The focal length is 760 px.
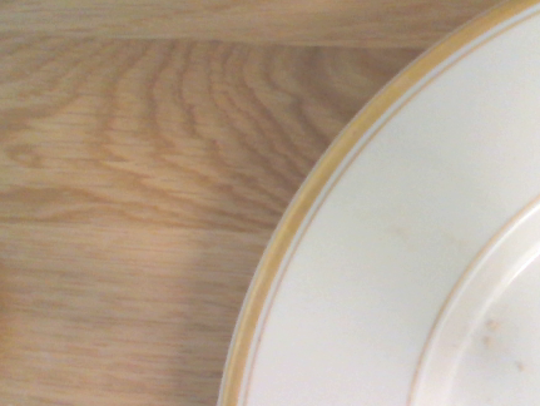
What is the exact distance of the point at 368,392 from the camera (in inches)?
7.15

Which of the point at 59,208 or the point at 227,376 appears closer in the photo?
the point at 227,376

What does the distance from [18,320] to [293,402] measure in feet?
0.258

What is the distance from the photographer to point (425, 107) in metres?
0.179

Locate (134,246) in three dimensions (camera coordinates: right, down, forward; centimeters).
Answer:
(-3.6, 1.2, 20.7)

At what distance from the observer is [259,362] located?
179 millimetres

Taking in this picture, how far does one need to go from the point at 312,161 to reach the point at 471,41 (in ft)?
0.172

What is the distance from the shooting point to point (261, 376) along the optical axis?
17.9 cm

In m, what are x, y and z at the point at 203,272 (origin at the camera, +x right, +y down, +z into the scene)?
(-0.018, 0.019, 0.205)

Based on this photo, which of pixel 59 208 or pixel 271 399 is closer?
pixel 271 399

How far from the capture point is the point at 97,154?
0.209 m

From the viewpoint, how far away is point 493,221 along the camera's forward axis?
0.600ft

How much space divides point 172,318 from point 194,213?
0.094 feet

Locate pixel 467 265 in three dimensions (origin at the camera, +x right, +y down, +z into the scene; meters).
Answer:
(0.049, 0.015, 0.184)

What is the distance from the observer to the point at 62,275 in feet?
0.680

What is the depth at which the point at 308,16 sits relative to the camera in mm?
207

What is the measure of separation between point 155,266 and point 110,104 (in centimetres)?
4.5

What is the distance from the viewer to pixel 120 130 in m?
0.209

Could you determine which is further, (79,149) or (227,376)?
(79,149)

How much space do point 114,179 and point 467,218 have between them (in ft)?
0.308

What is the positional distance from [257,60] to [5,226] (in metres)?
0.081
